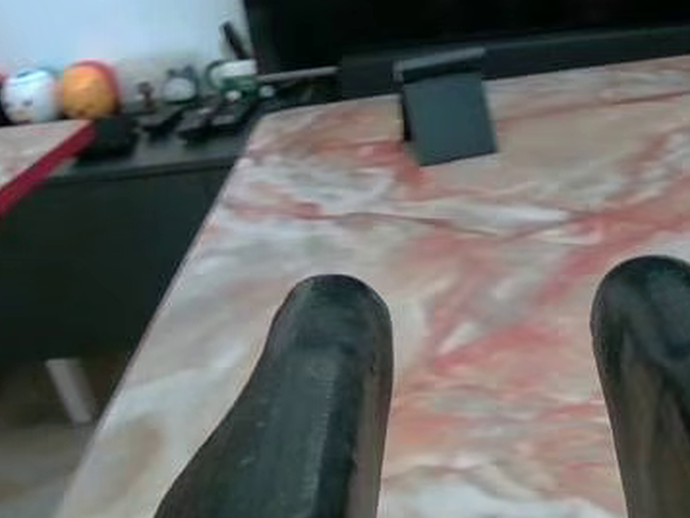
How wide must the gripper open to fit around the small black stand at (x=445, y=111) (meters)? 0.067
